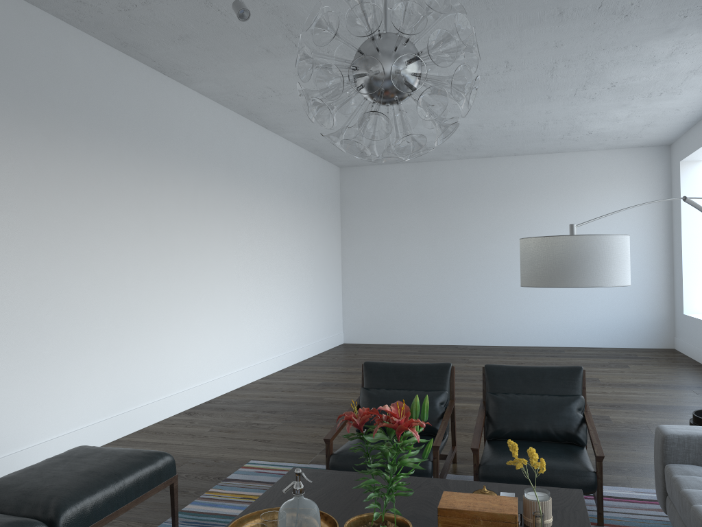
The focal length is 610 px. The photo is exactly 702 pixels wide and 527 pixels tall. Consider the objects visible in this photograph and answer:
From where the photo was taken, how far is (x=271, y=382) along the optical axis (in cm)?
736

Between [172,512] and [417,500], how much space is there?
1369 millimetres

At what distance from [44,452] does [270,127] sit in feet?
16.2

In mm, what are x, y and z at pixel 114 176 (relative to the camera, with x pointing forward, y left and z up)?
(5015, 1954, 721)

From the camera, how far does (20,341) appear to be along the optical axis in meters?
4.05

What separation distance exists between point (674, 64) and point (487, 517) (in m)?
5.23

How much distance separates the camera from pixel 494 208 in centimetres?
1041

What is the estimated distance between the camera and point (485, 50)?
526cm

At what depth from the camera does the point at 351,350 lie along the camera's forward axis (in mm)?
10170

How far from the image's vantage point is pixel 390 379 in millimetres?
4212

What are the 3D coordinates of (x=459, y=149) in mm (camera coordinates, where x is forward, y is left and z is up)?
(9704, -1734, 1811)

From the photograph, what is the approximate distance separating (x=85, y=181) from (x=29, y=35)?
1077 mm

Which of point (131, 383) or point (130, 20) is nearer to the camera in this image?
point (130, 20)

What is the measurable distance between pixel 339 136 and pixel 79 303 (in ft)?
11.4

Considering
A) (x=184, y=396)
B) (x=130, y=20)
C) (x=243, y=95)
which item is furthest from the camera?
(x=243, y=95)

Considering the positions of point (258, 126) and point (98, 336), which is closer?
point (98, 336)

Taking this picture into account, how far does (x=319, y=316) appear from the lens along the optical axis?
391 inches

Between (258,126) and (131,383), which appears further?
(258,126)

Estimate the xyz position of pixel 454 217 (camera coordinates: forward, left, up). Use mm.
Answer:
(10590, -1809, 794)

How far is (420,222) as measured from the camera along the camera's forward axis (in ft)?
35.3

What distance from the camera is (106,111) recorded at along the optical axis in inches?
194

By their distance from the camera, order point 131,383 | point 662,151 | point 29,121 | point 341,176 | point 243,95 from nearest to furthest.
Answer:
point 29,121
point 131,383
point 243,95
point 662,151
point 341,176

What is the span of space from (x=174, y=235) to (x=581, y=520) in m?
4.59
